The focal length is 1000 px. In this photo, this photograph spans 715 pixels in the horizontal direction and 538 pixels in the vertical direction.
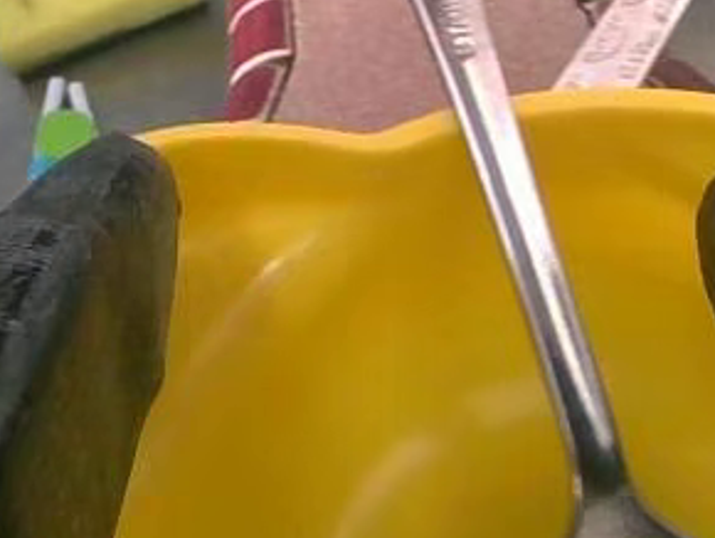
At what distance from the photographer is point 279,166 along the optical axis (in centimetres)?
11.1

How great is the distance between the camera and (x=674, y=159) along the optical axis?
0.370 ft

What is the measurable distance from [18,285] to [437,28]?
55 millimetres

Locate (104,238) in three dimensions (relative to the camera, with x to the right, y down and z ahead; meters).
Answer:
(-0.021, -0.003, 0.082)

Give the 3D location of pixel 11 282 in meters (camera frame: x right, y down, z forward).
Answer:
(-0.025, 0.001, 0.073)

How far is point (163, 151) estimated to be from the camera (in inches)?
4.23

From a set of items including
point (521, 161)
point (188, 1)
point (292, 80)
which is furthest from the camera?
point (188, 1)

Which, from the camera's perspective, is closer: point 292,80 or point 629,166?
point 629,166

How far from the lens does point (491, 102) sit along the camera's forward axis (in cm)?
10.7

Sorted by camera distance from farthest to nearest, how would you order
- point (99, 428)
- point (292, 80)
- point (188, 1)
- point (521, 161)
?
1. point (188, 1)
2. point (292, 80)
3. point (521, 161)
4. point (99, 428)

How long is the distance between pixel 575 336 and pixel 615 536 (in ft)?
0.071

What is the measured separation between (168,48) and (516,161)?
13.17 inches

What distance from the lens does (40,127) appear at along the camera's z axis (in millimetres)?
398

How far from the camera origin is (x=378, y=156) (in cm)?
11.1

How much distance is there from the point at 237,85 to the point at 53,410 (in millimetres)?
146

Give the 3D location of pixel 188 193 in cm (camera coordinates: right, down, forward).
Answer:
(-1.9, -0.9, 11.3)

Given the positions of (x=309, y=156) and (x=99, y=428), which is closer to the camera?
(x=99, y=428)

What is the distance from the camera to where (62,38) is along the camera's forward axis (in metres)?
0.412

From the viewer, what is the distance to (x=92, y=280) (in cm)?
7.8

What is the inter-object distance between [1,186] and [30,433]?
1.177 feet

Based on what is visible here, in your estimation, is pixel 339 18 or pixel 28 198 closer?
pixel 28 198

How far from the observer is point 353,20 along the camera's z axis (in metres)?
0.209

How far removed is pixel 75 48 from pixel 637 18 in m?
0.312
